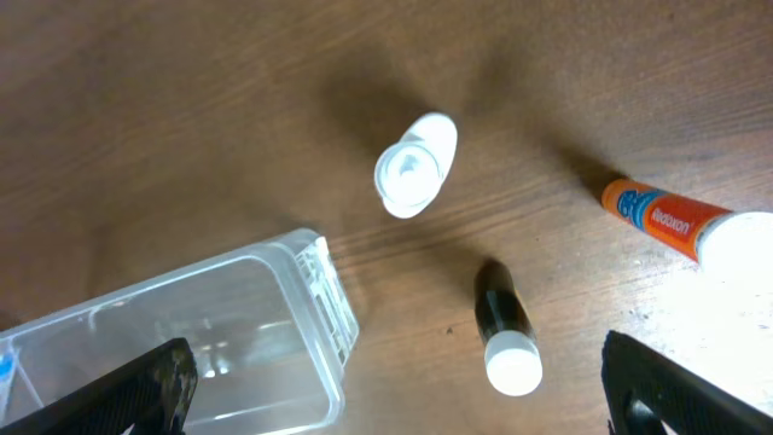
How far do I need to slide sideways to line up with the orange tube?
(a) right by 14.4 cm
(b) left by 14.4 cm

(a)

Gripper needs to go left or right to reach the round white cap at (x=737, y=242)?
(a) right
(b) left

(a)

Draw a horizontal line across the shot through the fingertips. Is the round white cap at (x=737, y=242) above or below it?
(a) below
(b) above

(b)

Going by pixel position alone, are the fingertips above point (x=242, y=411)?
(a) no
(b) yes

(b)

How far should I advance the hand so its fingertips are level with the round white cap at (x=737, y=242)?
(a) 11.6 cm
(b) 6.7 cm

(b)

